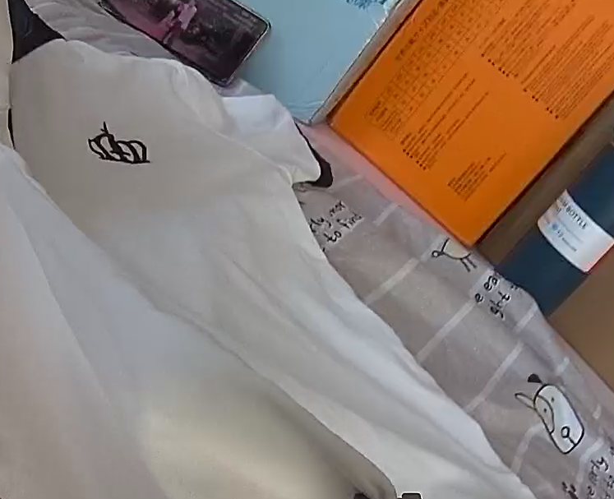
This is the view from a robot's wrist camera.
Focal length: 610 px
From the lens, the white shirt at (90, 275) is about 21 cm away.
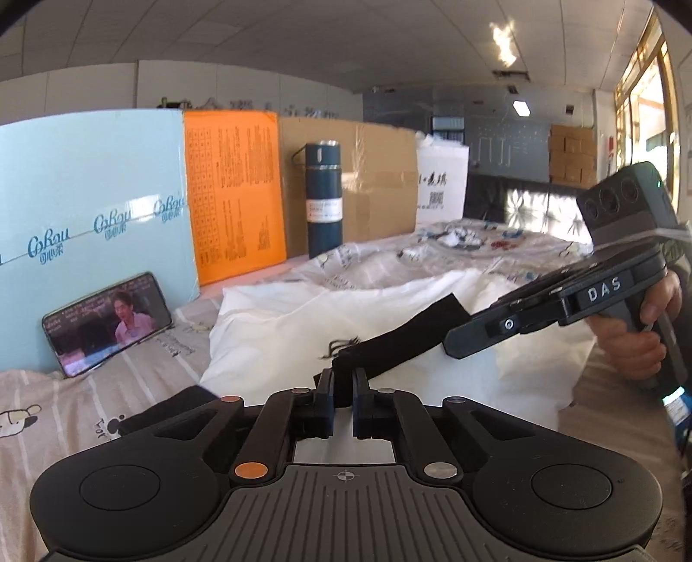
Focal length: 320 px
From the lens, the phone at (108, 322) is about 29 cm away.
